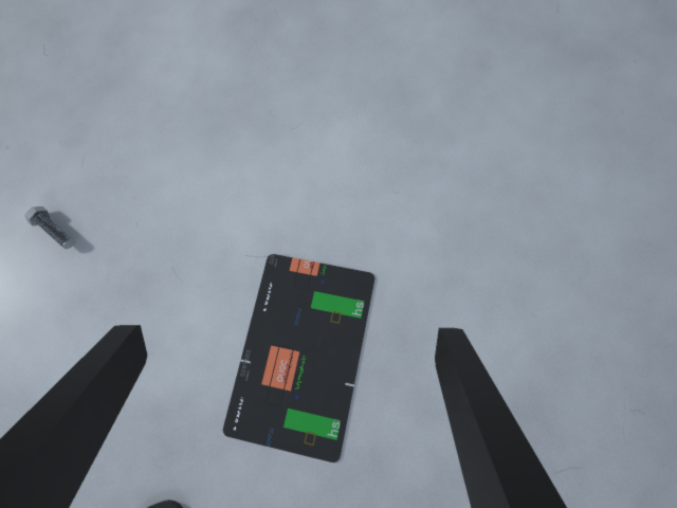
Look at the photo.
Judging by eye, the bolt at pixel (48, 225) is 22 cm from the camera.
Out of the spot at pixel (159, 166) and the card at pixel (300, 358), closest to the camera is the card at pixel (300, 358).
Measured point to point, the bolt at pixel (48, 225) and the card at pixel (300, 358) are 15 cm apart.
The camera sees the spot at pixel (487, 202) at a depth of 21 cm.
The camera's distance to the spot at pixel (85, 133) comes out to 24 cm.
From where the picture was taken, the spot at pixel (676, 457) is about 18 cm away.
